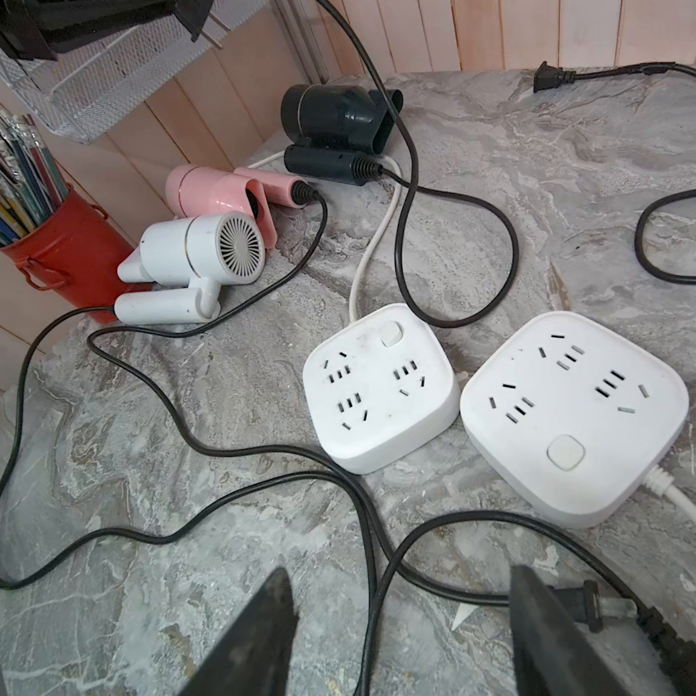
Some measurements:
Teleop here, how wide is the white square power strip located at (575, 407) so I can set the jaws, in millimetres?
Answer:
A gripper closing on the white square power strip located at (575, 407) needs an opening of about 100 millimetres.
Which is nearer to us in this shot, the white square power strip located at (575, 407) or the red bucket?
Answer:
Between the white square power strip located at (575, 407) and the red bucket, the lens is nearest to the white square power strip.
